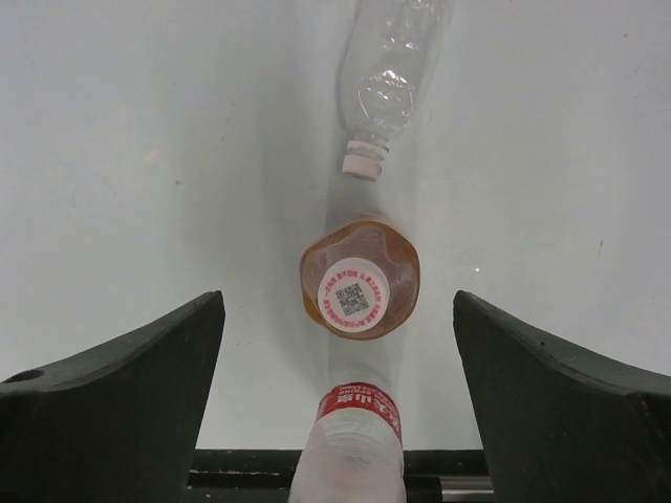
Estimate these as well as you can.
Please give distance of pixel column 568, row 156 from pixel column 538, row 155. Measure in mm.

24 millimetres.

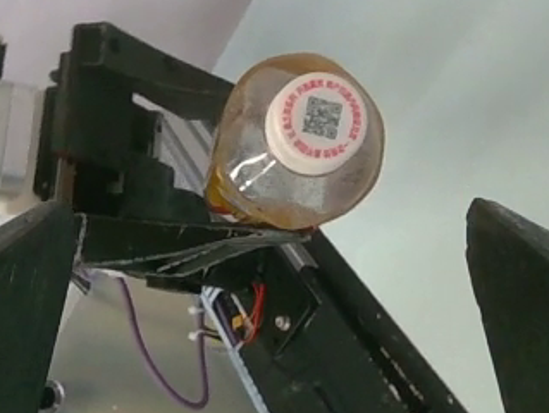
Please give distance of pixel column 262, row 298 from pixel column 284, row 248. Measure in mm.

53 millimetres.

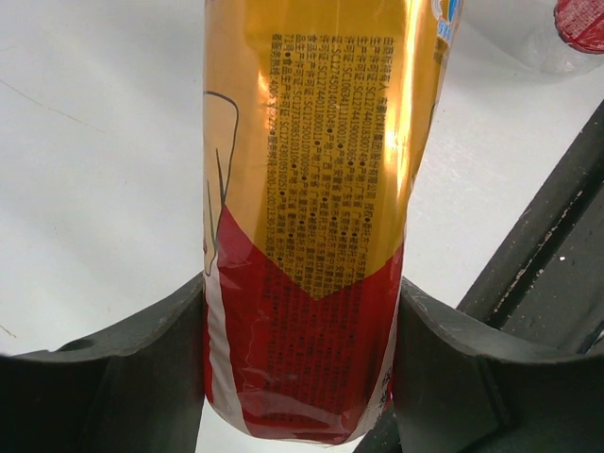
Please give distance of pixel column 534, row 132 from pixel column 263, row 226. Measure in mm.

299 millimetres.

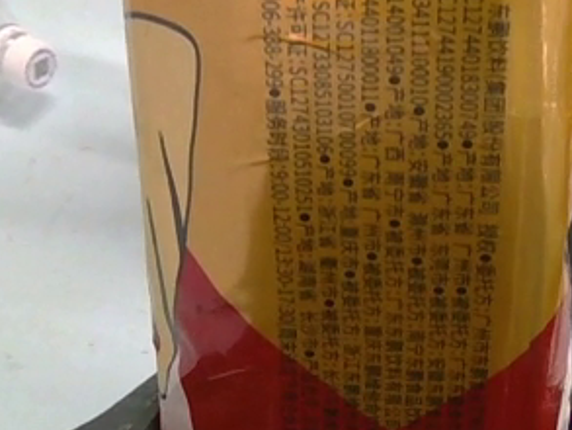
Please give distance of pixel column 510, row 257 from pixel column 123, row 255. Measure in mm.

372 millimetres.

